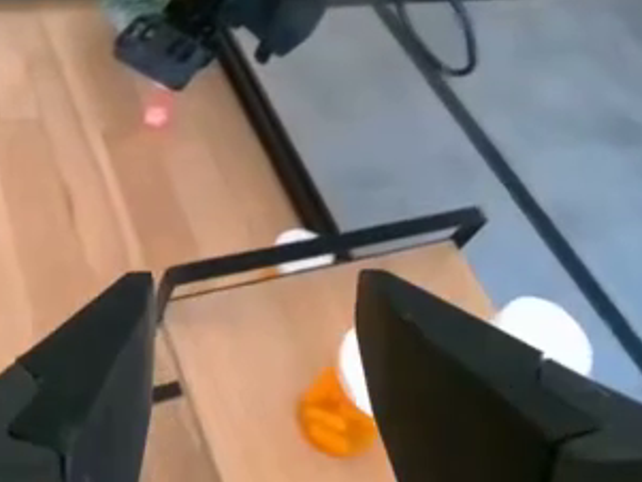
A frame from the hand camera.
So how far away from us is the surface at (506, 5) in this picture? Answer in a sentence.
Along the camera's viewing axis, the surface at (506, 5) is 102.7 in out.
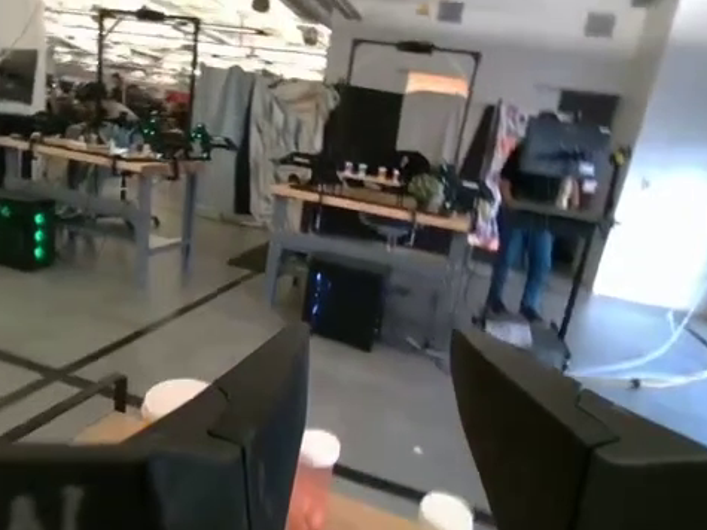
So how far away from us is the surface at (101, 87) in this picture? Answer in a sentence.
Along the camera's viewing axis, the surface at (101, 87) is 159.2 in out.
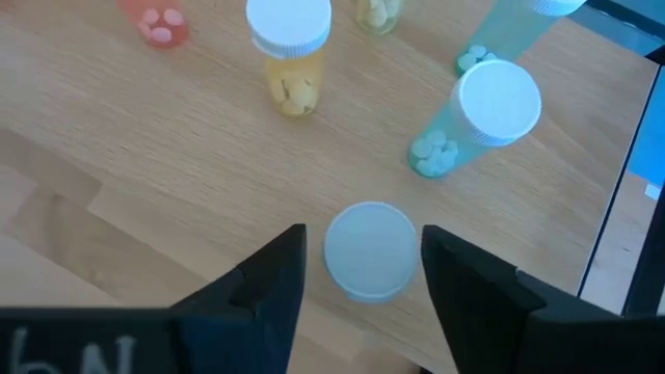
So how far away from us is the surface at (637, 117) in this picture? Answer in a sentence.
Along the camera's viewing axis, the surface at (637, 117) is 7.0 in out.
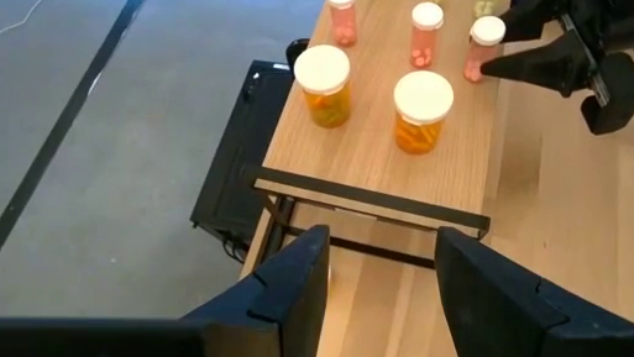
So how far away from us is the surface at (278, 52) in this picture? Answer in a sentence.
Along the camera's viewing axis, the surface at (278, 52) is 66.0 in out.
